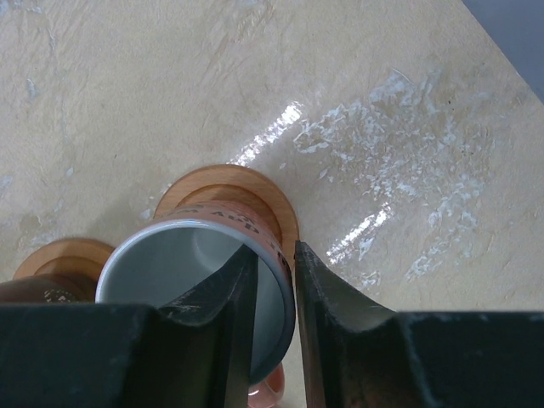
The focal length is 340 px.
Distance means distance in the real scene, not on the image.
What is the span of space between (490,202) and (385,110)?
0.09 metres

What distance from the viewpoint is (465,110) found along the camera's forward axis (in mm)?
194

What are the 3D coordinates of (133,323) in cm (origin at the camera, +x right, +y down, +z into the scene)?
(-1.6, 1.3, 3.8)

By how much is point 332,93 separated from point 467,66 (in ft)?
0.26

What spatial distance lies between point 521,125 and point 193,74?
7.67 inches

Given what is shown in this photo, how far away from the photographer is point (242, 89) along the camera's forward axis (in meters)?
0.20

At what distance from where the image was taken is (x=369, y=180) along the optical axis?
201 millimetres

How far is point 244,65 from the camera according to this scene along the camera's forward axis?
193 millimetres

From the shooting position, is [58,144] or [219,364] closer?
[219,364]

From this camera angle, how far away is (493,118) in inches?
7.64

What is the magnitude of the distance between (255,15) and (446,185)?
0.15 metres

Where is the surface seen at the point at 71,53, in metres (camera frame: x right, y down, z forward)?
(-0.121, -0.092, 0.194)

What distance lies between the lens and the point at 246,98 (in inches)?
7.69

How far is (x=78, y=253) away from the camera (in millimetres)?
205

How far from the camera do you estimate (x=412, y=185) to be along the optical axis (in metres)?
0.20

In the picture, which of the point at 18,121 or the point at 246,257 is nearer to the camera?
the point at 246,257

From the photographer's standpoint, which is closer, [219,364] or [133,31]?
[219,364]
